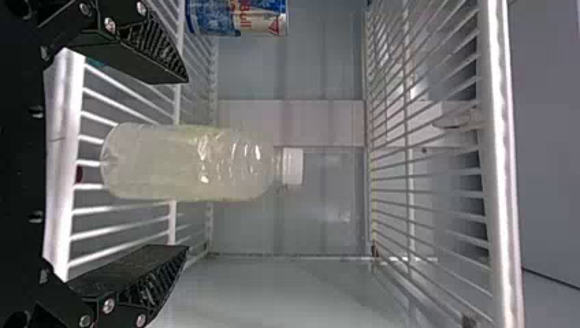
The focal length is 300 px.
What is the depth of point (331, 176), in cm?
54.0
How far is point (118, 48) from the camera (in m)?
0.126
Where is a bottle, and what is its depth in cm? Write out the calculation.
Pixel: (186, 163)
Endpoints: (101, 160), (302, 166)
Span in pixels = √((302 - 101)² + (166 - 160)²) = 201 px
Real span ≈ 15.1 cm
Distance = focal length × real span / span in pixels = 300 × 15.1 / 201 = 22.5 cm
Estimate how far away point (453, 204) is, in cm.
52.3
